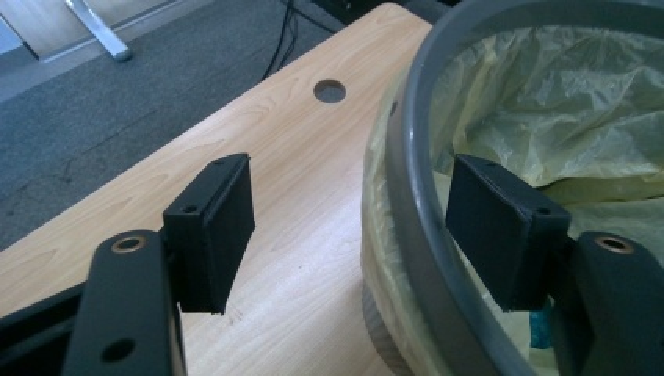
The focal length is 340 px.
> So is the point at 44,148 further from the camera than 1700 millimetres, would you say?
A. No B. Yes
A
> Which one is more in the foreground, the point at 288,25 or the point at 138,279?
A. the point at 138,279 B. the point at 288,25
A
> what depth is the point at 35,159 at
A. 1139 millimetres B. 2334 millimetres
A
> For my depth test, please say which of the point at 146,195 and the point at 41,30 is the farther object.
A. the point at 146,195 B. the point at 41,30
B
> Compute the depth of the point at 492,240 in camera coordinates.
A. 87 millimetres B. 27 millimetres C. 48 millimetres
A
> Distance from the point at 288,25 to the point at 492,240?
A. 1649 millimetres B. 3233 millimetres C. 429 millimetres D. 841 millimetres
A
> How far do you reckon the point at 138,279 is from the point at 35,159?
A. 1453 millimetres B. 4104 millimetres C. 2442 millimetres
A
